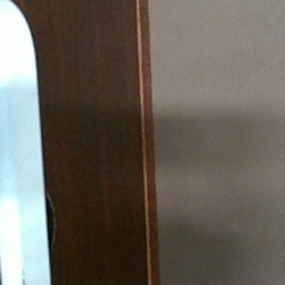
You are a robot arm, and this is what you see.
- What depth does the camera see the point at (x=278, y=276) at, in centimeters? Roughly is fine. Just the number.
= 27
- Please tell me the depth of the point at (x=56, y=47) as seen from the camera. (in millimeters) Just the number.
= 209
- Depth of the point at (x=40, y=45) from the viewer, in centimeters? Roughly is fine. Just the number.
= 20
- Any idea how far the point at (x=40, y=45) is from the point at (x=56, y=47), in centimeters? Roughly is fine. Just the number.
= 1
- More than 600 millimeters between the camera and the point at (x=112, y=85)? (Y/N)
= N
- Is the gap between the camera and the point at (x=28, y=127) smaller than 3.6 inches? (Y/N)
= N
